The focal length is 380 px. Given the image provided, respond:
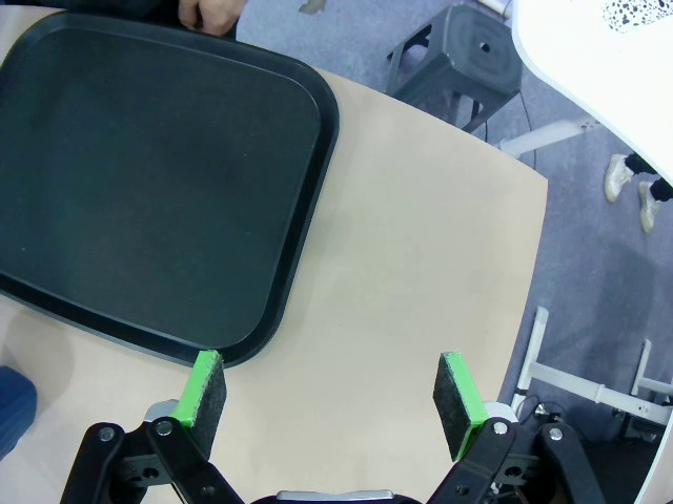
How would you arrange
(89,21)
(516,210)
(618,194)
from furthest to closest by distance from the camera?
(618,194) > (516,210) > (89,21)

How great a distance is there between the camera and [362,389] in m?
0.328

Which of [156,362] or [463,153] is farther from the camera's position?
[463,153]

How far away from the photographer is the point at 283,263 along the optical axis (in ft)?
0.999

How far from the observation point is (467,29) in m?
0.884

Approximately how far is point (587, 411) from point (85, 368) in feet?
6.545

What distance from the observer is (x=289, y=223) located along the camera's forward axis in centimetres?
30.8

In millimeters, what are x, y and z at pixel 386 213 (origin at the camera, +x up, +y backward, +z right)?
(41, -332, 43)

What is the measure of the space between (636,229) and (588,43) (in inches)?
65.87

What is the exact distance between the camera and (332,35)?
3.877 ft

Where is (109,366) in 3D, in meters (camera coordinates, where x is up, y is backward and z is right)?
(-0.091, -0.275, -0.193)

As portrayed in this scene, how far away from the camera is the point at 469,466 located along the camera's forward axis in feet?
0.248

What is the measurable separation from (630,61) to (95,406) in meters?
0.856

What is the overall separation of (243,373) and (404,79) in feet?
3.425

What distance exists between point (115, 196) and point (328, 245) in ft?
0.608

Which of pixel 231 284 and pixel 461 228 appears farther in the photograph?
pixel 461 228

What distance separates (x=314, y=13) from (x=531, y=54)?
41.84 inches

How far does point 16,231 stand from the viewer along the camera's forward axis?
24.9 centimetres

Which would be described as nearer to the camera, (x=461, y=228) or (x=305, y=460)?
(x=305, y=460)

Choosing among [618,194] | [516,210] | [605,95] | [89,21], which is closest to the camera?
[89,21]

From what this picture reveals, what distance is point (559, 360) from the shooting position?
1.424m

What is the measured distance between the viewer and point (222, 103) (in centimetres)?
29.3

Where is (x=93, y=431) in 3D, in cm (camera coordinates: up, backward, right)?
(-4.6, -8.0, -6.6)
